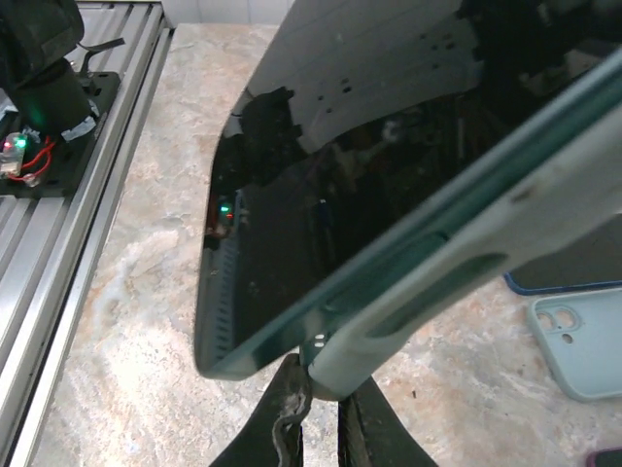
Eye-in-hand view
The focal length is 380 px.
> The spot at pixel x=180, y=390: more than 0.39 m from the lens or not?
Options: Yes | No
No
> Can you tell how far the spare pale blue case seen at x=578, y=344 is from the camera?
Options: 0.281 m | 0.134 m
0.281 m
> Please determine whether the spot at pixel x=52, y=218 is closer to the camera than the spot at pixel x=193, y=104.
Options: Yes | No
Yes
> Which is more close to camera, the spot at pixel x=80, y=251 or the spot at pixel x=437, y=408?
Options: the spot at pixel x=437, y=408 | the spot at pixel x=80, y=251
the spot at pixel x=437, y=408
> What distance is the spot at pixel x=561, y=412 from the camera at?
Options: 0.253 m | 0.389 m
0.253 m
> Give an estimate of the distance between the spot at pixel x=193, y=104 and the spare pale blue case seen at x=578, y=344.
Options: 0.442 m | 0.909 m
0.442 m
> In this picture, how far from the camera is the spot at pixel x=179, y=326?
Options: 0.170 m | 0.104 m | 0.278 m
0.278 m
